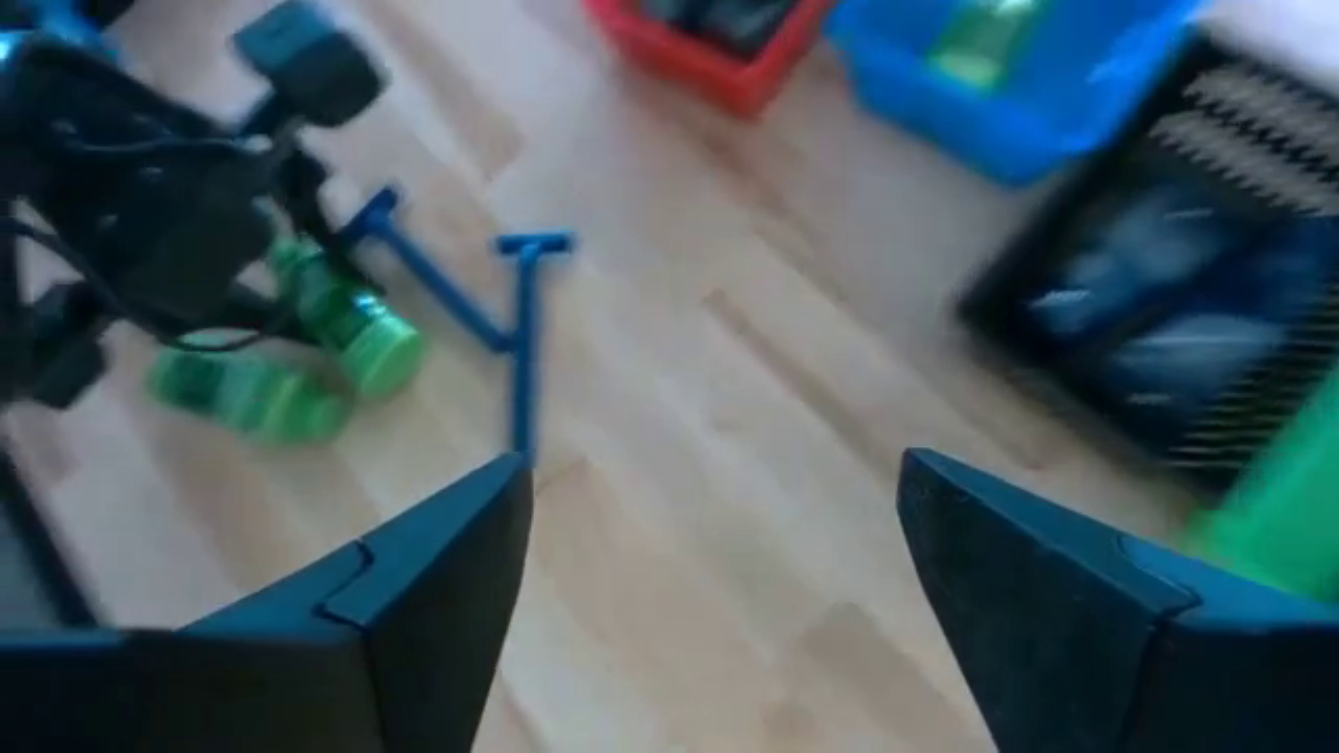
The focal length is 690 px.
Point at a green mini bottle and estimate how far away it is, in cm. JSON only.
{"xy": [369, 337], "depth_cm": 31.4}
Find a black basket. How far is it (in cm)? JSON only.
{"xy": [1229, 132], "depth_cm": 27.8}
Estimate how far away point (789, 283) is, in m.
0.314
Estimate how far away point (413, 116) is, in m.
0.373
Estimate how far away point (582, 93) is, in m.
0.358
